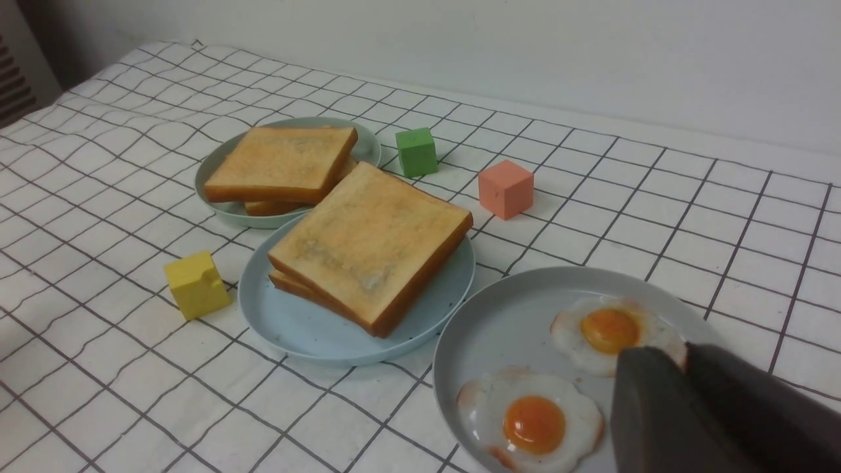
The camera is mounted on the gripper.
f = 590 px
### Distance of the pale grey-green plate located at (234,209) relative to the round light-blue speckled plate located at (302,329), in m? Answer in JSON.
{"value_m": 0.181}

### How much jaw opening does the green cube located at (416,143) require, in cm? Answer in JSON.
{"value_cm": 3.6}

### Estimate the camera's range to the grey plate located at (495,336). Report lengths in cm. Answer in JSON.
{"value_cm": 42.7}

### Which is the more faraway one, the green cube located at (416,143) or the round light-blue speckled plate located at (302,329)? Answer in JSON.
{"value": "green cube"}

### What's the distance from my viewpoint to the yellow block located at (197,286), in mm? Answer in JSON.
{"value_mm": 461}

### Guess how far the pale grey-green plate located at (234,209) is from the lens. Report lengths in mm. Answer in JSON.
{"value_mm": 573}

